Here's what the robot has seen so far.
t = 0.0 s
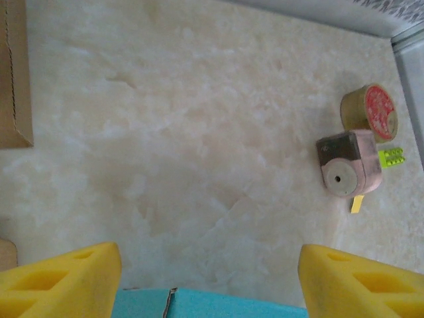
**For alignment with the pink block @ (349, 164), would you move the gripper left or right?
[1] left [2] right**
2

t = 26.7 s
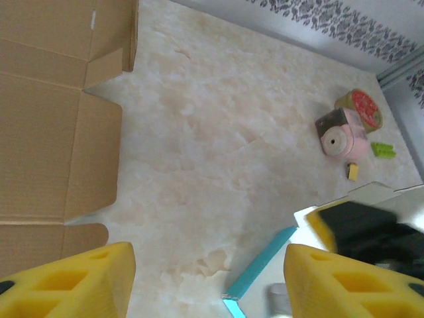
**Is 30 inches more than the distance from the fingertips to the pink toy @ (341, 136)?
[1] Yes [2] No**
1

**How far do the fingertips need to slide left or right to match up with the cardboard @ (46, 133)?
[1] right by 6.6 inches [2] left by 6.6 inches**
2

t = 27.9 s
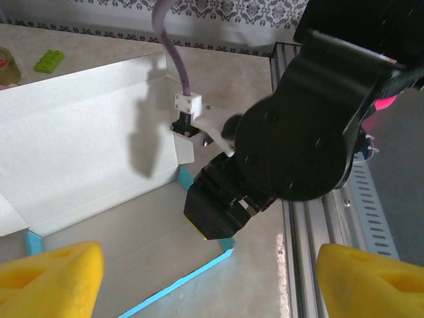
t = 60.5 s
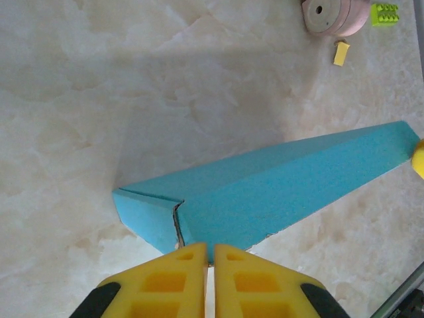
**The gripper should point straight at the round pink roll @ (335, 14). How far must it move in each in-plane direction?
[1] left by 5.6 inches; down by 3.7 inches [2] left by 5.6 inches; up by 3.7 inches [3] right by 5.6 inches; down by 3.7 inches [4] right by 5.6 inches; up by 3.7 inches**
4

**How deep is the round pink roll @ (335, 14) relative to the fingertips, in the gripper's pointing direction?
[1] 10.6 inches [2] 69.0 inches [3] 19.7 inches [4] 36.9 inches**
1

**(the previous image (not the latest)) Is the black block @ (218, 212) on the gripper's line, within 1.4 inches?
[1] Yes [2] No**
2

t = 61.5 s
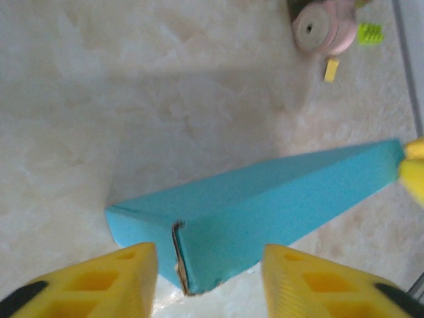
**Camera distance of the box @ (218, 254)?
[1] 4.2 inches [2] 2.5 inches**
1

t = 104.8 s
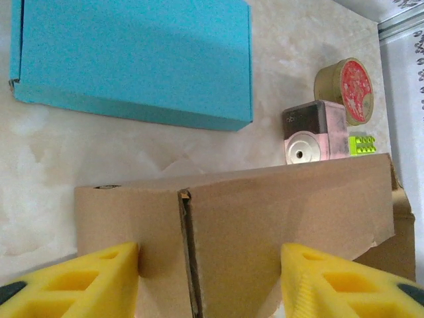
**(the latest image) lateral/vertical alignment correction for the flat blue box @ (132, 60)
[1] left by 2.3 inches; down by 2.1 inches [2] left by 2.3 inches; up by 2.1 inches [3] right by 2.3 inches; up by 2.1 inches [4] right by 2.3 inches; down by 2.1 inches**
2

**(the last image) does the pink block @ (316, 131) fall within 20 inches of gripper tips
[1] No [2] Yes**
2

